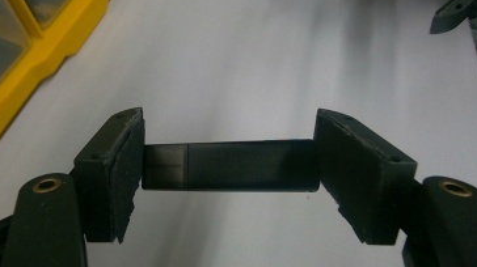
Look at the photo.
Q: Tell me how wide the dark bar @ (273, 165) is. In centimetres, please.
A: Looks like 1.4 centimeters.
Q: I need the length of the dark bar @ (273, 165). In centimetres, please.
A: About 5.2 centimeters.
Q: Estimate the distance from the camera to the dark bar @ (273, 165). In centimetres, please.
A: 8.4 centimeters, roughly.
